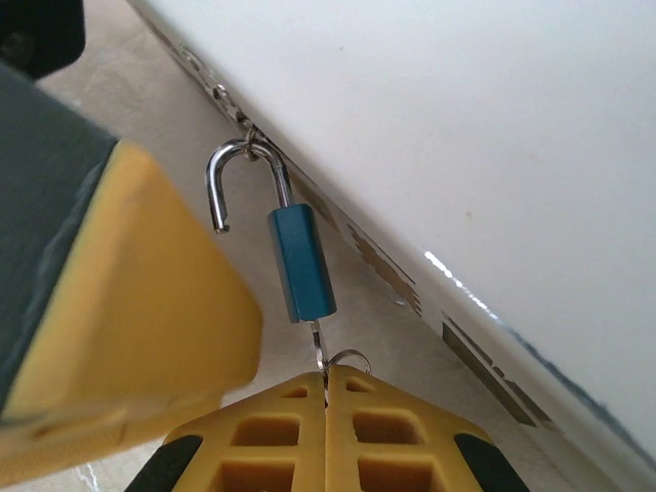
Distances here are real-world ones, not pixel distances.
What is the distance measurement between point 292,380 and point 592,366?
55 millimetres

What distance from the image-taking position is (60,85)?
224 millimetres

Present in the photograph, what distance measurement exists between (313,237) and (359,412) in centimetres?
4.4

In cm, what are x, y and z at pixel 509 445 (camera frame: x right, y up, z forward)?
(5.0, -5.5, 10.8)

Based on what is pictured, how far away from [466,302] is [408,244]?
0.041ft

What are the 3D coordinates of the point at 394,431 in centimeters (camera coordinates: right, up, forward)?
(1.3, -3.4, 7.4)

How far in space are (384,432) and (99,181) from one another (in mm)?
62

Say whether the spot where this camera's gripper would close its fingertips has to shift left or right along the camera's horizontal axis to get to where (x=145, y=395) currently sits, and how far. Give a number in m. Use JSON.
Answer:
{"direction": "left", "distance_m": 0.022}

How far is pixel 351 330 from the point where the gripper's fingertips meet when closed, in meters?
0.038

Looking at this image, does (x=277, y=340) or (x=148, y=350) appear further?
(x=277, y=340)

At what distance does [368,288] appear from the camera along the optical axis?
0.442ft

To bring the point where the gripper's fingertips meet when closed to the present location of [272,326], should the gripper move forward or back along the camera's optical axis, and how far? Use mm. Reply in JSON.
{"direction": "forward", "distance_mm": 45}

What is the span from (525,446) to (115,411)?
10.4 centimetres

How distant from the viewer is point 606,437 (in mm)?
52

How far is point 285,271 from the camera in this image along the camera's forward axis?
0.330 feet

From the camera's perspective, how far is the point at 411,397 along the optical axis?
78mm

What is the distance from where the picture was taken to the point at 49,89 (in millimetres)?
225

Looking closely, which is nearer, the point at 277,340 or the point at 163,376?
the point at 163,376

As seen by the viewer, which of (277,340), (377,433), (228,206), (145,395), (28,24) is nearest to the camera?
(145,395)

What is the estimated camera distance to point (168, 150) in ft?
0.601

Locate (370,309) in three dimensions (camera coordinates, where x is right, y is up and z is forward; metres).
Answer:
(0.015, -0.021, 0.132)

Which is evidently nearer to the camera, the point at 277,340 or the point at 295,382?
the point at 295,382

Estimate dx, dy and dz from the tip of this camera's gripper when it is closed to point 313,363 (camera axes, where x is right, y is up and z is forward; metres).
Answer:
(-0.005, -0.005, 0.036)

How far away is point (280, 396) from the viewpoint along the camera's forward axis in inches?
3.08

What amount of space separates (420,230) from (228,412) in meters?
0.047

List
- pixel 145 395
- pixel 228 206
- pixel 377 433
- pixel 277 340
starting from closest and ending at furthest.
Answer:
pixel 145 395 → pixel 377 433 → pixel 277 340 → pixel 228 206

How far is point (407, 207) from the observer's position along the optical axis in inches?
2.56
